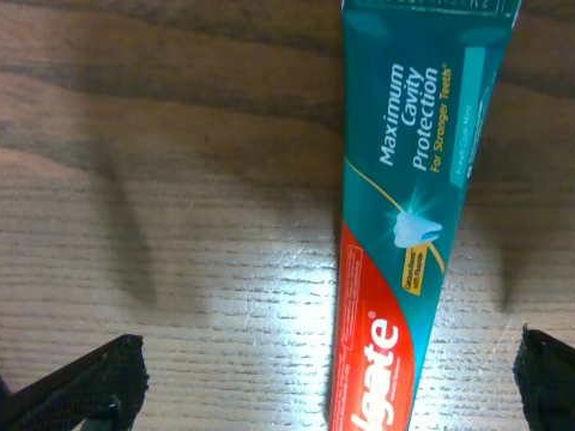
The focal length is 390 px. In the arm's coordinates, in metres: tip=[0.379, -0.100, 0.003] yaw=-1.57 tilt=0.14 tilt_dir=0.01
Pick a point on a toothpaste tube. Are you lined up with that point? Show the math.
Toothpaste tube: pixel (424, 46)
Spot straight below the gripper: (319, 323)
Offset right in the image ≈ 0.020 m
Offset up in the image ≈ 0.070 m
Image right, in the arm's axes = (cos(yaw), sin(yaw)) = (cos(-1.57), sin(-1.57)) = (0.001, -1.000)
Image up, in the arm's axes = (-sin(yaw), cos(yaw)) = (1.000, 0.001)
Move = offset right × image right + offset up × image up = 0.020 × (0.001, -1.000) + 0.070 × (1.000, 0.001) = (0.070, -0.020) m
Goal = tip + move = (0.379, -0.100) + (0.070, -0.020) = (0.449, -0.120) m
Distance to move = √(0.070² + (-0.020)²) = 0.073 m
Lined up (within 0.02 m)? 0.073 ≥ 0.02, so no
